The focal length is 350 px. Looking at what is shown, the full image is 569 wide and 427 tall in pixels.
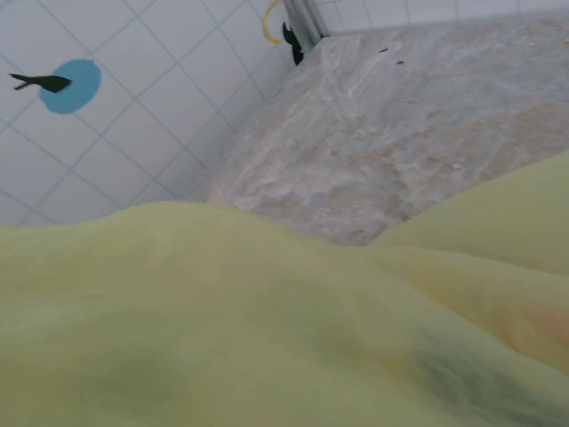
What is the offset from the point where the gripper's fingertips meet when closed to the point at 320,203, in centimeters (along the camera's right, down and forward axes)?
(3.2, -4.6, 27.5)

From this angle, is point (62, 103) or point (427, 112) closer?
point (427, 112)

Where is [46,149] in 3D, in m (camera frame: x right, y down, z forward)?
(-0.318, -0.085, 0.454)

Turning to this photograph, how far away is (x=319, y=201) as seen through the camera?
372 mm

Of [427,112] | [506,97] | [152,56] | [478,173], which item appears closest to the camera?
[478,173]

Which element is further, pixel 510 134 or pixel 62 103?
pixel 62 103

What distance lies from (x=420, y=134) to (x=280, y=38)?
38.9 centimetres

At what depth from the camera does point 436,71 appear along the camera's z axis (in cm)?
40.2

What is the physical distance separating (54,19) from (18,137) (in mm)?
152

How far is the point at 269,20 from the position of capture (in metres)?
0.60

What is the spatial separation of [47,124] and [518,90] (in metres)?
0.54

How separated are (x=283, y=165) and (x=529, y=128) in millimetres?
261

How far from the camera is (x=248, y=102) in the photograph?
2.048ft

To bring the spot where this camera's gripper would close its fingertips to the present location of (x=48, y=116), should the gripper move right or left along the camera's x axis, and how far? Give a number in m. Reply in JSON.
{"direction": "left", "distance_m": 0.311}

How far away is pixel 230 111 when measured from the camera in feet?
1.99

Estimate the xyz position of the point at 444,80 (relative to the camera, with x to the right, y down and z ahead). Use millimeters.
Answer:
(174, -149, 385)

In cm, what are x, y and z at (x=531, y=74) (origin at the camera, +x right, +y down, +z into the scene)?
(23.3, -13.4, 32.9)

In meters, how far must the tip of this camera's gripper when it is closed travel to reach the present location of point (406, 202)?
0.25

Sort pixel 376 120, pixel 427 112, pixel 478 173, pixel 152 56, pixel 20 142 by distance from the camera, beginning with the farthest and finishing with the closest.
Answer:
pixel 152 56 > pixel 20 142 > pixel 376 120 > pixel 427 112 > pixel 478 173

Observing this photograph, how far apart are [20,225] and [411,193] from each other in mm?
492

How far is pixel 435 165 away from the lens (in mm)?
322

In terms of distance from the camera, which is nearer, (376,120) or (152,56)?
(376,120)

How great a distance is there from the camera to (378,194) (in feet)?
1.10

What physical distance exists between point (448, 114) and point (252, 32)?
0.39 meters

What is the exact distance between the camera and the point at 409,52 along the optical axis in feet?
1.48

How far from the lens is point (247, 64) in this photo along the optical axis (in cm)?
60.1
